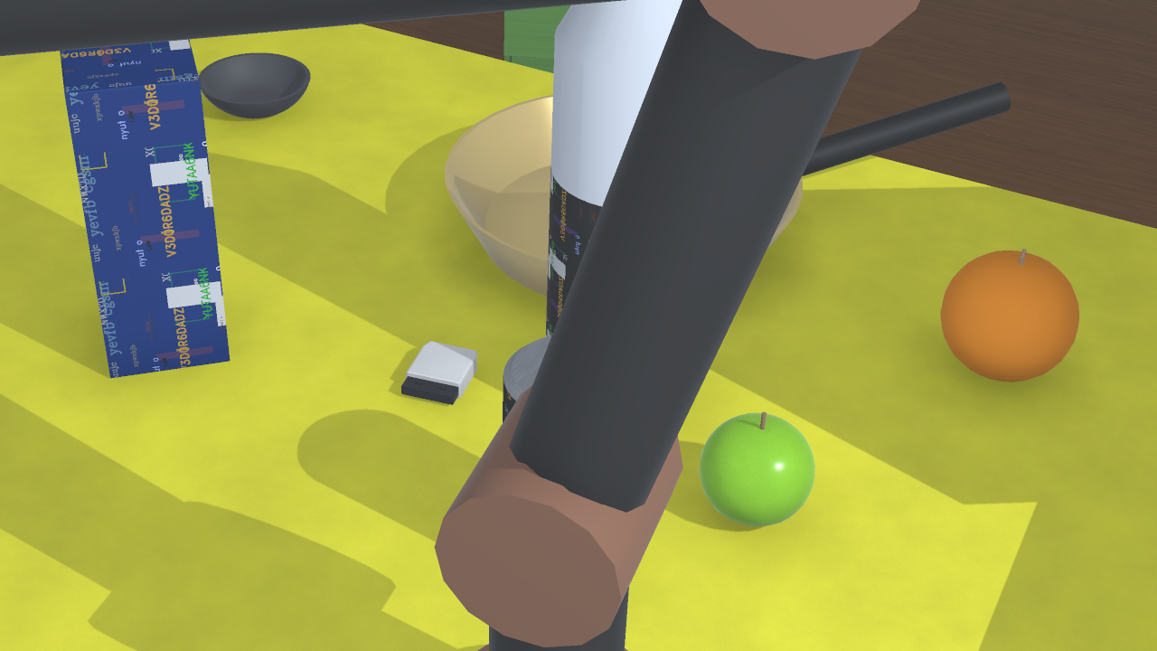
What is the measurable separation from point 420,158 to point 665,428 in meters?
0.63

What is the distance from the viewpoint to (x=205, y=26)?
546 millimetres

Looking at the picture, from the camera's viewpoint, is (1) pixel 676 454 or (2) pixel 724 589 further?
(2) pixel 724 589

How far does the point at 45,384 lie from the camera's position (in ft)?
3.23

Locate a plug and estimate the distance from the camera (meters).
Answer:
(440, 372), 0.986 meters

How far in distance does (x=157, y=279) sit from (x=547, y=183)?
0.32m

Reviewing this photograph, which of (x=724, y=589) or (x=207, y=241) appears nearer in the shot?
(x=724, y=589)

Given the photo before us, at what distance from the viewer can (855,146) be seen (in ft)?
3.79

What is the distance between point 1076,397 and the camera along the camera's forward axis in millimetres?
1008

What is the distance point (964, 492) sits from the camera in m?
0.93

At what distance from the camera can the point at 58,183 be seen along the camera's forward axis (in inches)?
45.95

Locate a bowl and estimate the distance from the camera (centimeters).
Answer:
(254, 84), 128.5 centimeters

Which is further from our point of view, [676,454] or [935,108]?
[935,108]

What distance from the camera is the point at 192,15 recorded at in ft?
1.77

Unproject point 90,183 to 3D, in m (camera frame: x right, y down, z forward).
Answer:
(-0.267, -0.078, 0.913)

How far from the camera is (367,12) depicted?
1.745ft

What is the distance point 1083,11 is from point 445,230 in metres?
2.90

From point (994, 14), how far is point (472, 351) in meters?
2.92

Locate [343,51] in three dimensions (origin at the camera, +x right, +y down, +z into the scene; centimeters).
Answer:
(-19.0, -22.1, 134.8)
